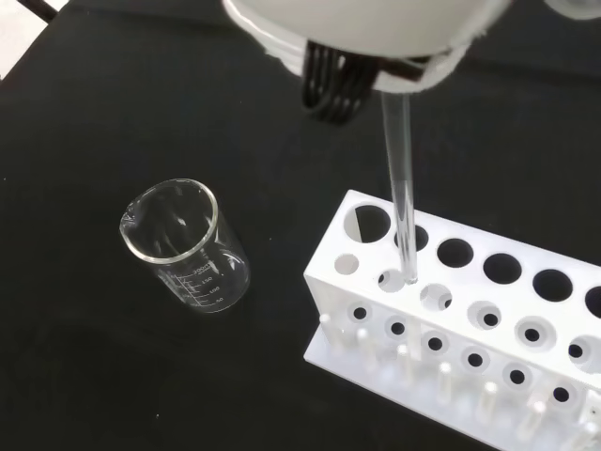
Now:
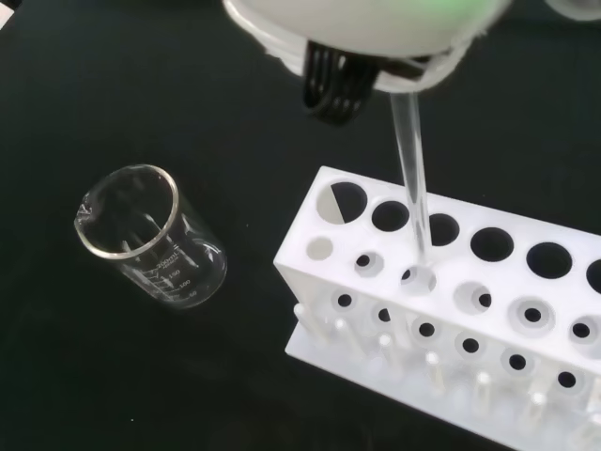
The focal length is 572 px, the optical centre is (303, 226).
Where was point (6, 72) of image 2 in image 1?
[42, 83]
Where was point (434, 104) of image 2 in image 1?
[447, 138]
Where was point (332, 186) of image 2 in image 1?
[357, 208]
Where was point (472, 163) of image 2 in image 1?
[481, 193]
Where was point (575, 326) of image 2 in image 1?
[570, 346]
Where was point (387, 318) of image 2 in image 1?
[399, 332]
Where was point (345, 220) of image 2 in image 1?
[365, 240]
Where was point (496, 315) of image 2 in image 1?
[504, 331]
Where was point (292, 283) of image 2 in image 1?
[317, 294]
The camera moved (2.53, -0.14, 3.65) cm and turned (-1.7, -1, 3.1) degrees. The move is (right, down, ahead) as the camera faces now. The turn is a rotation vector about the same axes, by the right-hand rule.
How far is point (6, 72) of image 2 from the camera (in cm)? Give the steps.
In image 1: (42, 83)
Lens distortion: small
With the camera's turn undone = (42, 83) rotated by (1.7, 1, -3.1) degrees = (44, 80)
Parallax in x = 44 - 6 = 38 px
Pixels from centre = 44 - 303 = -259 px
Depth = (focal length · move right - pixels from centre · move ahead) / parallax = (572 · 2.53 - (-259) · 3.65) / 38 = (1447.16 - (-945.35)) / 38 = 2392.51 / 38 = 63.0 cm
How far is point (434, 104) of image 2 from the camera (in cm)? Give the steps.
In image 1: (447, 138)
Lens distortion: small
With the camera's turn undone = (447, 138) rotated by (1.7, 1, -3.1) degrees = (453, 112)
Parallax in x = 453 - 434 = 19 px
Pixels from centre = 453 - 303 = 150 px
Depth = (focal length · move right - pixels from centre · move ahead) / parallax = (572 · 2.53 - 150 · 3.65) / 19 = (1447.16 - 547.5) / 19 = 899.66 / 19 = 47.4 cm
